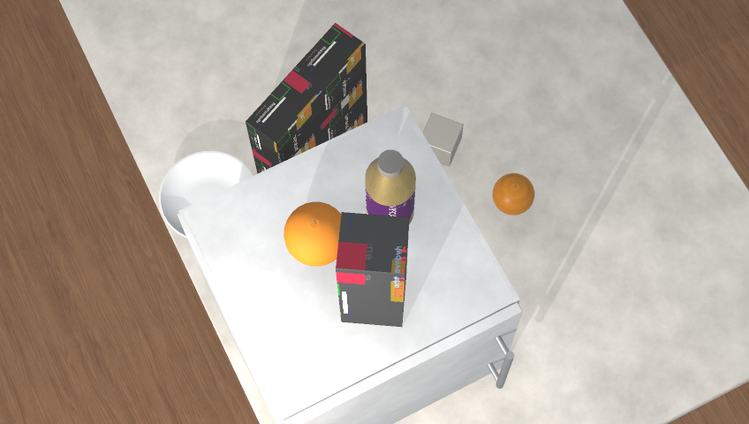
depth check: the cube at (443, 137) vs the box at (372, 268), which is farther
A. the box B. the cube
B
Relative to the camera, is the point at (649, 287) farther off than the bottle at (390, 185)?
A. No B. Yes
B
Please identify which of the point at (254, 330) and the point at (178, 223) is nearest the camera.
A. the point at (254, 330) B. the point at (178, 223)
A
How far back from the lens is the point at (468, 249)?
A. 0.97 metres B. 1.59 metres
B
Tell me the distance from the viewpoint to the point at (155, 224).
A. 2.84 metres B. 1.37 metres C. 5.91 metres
A
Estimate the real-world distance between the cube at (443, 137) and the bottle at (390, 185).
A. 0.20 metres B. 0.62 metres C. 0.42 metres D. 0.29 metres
C
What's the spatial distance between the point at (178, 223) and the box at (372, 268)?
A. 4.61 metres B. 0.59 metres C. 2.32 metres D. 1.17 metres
B
